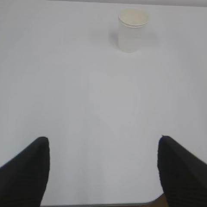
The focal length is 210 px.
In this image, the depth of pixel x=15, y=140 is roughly 377 millimeters.
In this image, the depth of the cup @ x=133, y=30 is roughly 482 millimeters.
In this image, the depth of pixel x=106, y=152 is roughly 377 millimeters.
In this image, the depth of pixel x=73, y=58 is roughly 515 millimeters.
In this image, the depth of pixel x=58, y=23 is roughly 594 millimeters.
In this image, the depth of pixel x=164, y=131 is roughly 409 millimeters.
